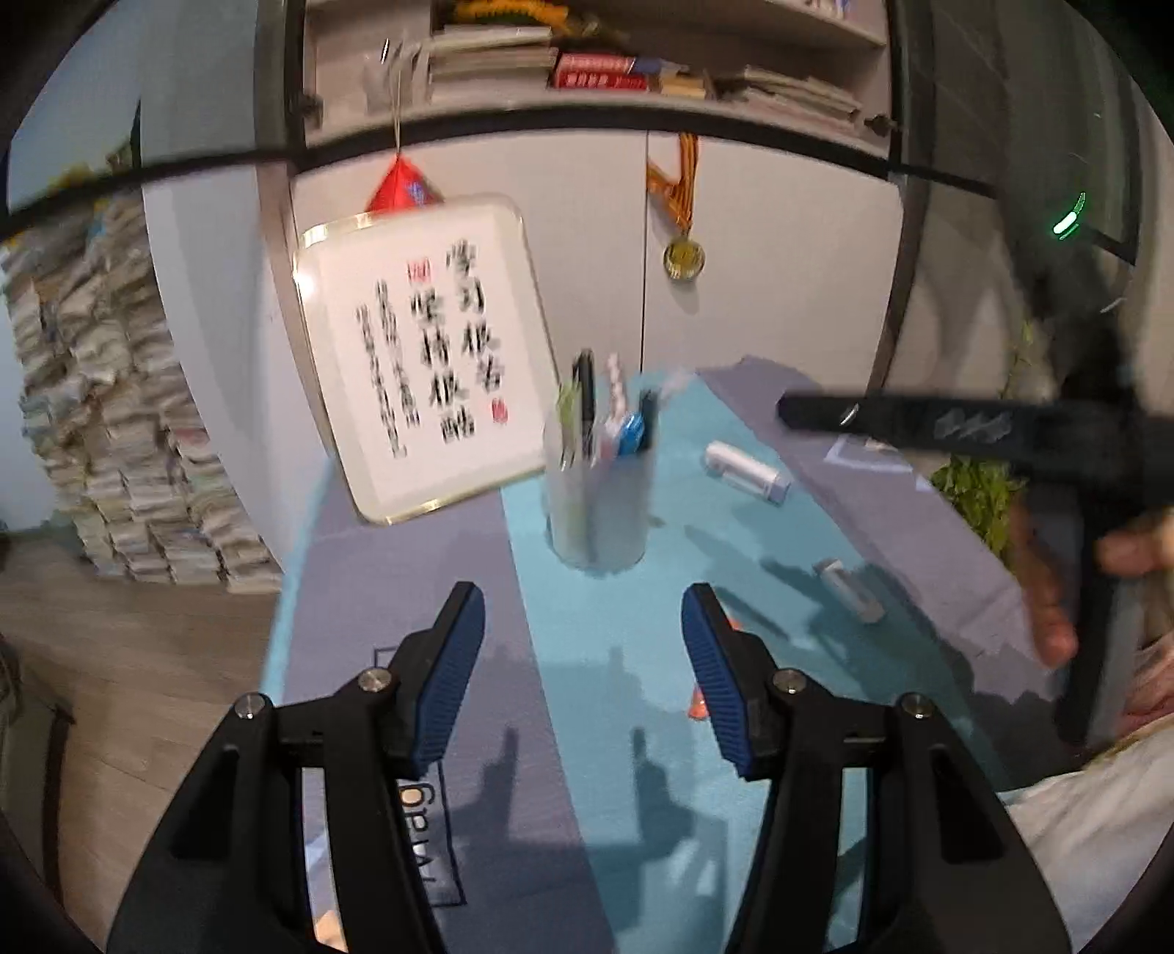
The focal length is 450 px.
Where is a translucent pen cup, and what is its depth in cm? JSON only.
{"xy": [596, 498], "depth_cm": 25.6}
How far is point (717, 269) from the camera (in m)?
0.65
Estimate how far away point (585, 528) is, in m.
0.27
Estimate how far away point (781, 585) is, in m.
0.28
